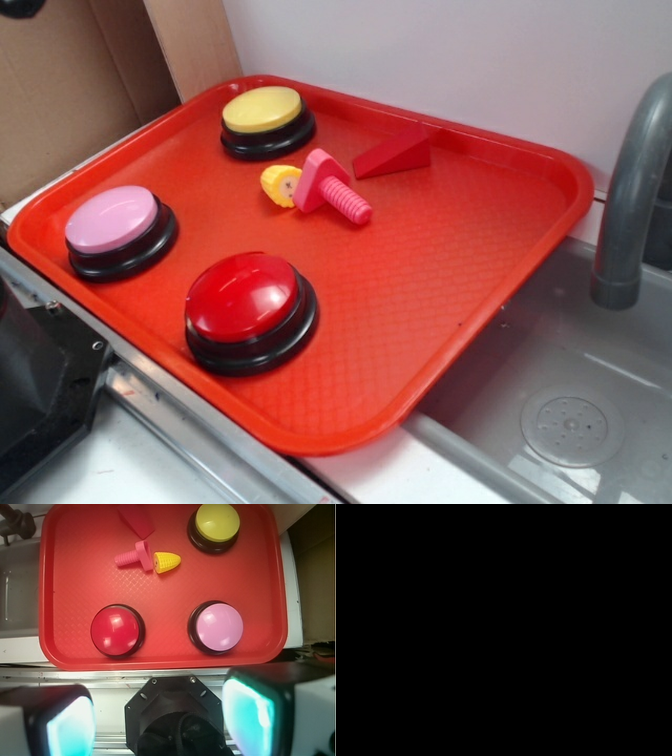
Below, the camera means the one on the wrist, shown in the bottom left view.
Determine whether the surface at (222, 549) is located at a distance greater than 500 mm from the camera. No.
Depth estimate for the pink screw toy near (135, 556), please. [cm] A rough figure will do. Approximately 27 cm.
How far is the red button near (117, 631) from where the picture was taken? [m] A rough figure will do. Close to 0.25 m.
